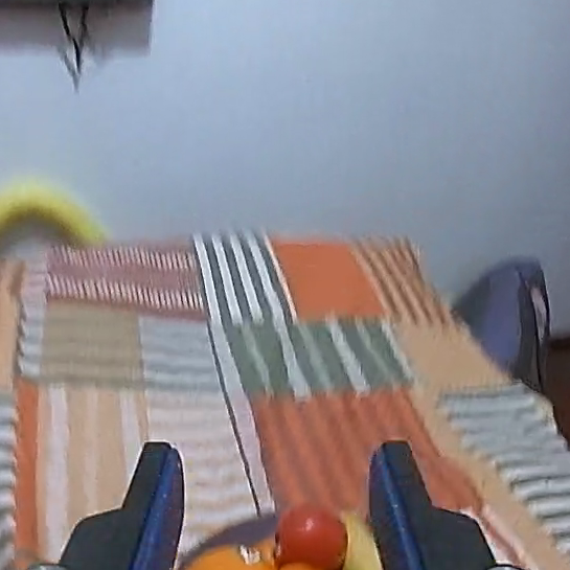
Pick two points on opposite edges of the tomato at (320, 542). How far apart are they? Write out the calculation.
Real size ≈ 4.8 cm
Edges: (275, 532), (347, 548)
Apparent size = √((347 − 275)² + (548 − 532)²) = 74 px
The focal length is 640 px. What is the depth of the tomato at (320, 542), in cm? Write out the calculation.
Depth = focal length × real size ÷ apparent size = 640 × 4.8 ÷ 74 = 41.5 cm
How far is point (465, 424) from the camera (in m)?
0.637
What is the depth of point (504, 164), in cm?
171.3
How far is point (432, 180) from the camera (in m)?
1.656
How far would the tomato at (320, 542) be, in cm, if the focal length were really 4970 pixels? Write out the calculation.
Depth = focal length × real size ÷ apparent size = 4970 × 4.8 ÷ 74 = 322.4 cm
